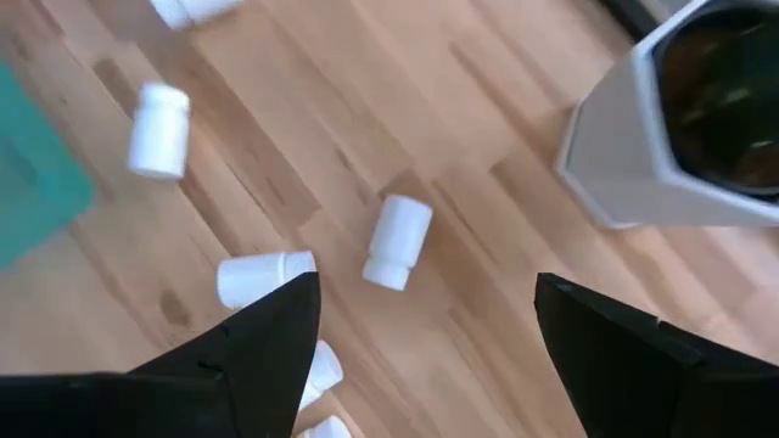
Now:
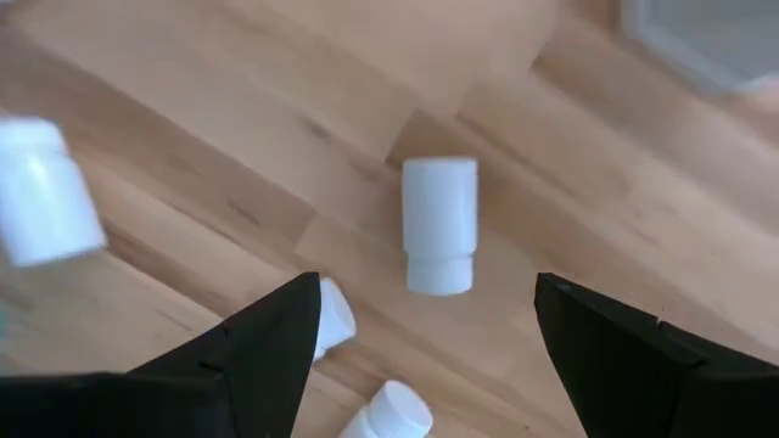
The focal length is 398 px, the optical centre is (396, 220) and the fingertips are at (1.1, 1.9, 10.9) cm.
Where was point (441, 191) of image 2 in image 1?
[404, 218]
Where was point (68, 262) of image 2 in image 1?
[153, 180]
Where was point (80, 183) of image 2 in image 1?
[185, 134]
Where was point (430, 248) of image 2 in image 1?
[385, 251]
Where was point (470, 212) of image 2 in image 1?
[419, 239]
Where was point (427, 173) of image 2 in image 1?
[401, 204]
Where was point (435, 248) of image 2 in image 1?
[388, 252]
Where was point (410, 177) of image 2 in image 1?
[389, 204]
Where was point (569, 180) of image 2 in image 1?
[491, 246]
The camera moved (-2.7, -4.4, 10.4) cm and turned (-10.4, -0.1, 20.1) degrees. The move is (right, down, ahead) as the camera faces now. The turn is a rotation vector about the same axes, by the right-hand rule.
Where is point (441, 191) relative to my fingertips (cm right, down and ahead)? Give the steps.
Match in image 1: (404, 218)
Lens distortion: small
Corrected for the turn = (404, 218) rotated by (10.4, 0.1, -20.1) degrees = (391, 144)
Disparity in x = 391 − 441 = -50 px
Pixels from centre = 391 − 396 = -5 px
Depth = (focal length × move right − pixels from centre × move ahead) ÷ disparity = (398 × (-2.7) − (-5) × 10.4) ÷ (-50) = (-1074.6 − (-52)) ÷ (-50) = -1022.6 ÷ (-50) = 20.5 cm
Right of the camera = (x − centre x) × depth ÷ focal length = (441 − 396) × 20.5 ÷ 398 = 2.3 cm
Down from the camera = (y − centre y) × depth ÷ focal length = (191 − 220) × 20.5 ÷ 398 = -1.5 cm
Offset = (right, down, depth) − fingertips = (2.3, -1.5, 20.5) − (1.1, 1.9, 10.9) = (1.2, -3.4, 9.6) cm
Is that point where the fingertips would close? no
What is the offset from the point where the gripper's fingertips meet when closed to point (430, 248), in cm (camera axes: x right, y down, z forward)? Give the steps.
Match in image 1: (385, 251)
Lens distortion: small
Corrected for the turn = (385, 251) rotated by (10.4, 0.1, -20.1) degrees = (384, 182)
Disparity in y = 182 − 248 = -66 px
Pixels from centre = 182 − 220 = -38 px
Depth = (focal length × move down − pixels from centre × move ahead) ÷ disparity = (398 × (-4.4) − (-38) × 10.4) ÷ (-66) = (-1751.2 − (-395.2)) ÷ (-66) = -1356 ÷ (-66) = 20.5 cm
Right of the camera = (x − centre x) × depth ÷ focal length = (430 − 396) × 20.5 ÷ 398 = 1.8 cm
Down from the camera = (y − centre y) × depth ÷ focal length = (248 − 220) × 20.5 ÷ 398 = 1.4 cm
Offset = (right, down, depth) − fingertips = (1.8, 1.4, 20.5) − (1.1, 1.9, 10.9) = (0.7, -0.5, 9.6) cm
Is that point where the fingertips would close? no
